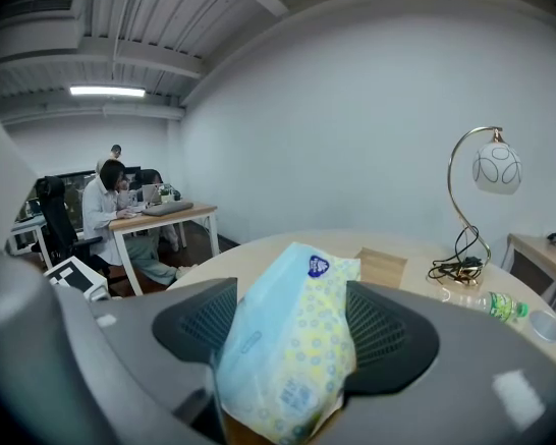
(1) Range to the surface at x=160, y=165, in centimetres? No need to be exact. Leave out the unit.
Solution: 297
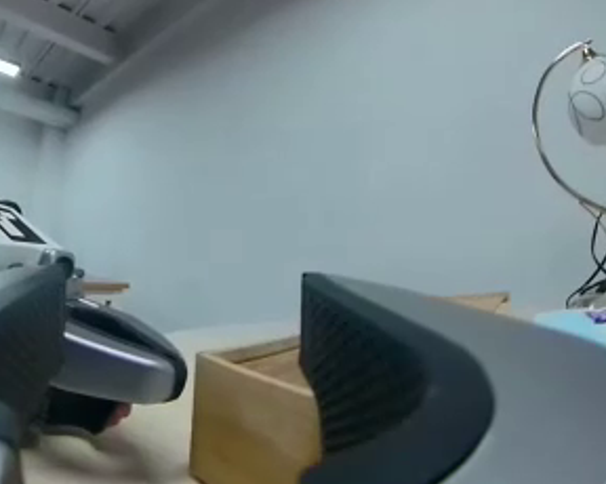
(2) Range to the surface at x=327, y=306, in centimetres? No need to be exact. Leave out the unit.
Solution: 9
